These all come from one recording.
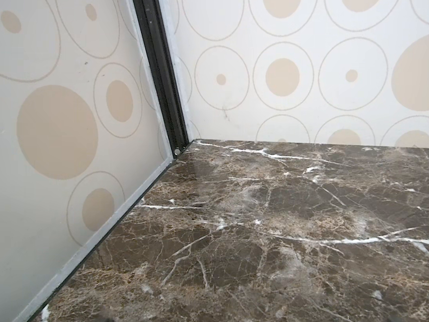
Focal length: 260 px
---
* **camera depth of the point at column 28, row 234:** 31.3 centimetres
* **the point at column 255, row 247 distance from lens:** 26.9 centimetres
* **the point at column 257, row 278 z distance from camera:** 23.8 centimetres
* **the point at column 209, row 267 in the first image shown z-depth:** 25.9 centimetres
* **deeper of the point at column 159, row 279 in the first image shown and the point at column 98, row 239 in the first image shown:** the point at column 98, row 239 in the first image shown
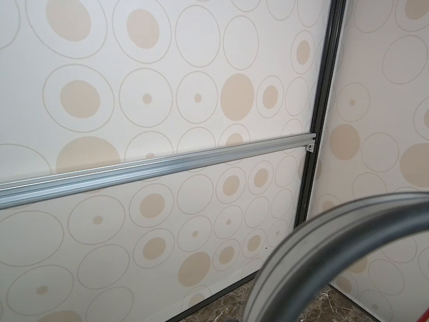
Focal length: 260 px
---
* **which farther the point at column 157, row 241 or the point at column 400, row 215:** the point at column 157, row 241
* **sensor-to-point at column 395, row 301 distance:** 69.4 centimetres
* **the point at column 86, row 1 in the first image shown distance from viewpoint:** 38.3 centimetres
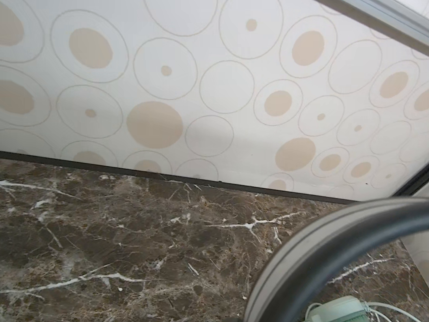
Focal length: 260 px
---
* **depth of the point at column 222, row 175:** 65.8 centimetres
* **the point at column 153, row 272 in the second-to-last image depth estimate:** 67.7 centimetres
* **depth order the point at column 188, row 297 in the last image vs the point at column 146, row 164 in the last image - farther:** the point at column 146, row 164 in the last image
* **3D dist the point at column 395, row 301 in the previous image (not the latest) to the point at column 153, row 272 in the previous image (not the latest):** 69.7 centimetres
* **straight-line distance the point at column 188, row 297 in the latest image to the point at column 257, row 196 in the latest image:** 28.5 centimetres
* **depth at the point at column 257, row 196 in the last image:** 63.7 centimetres
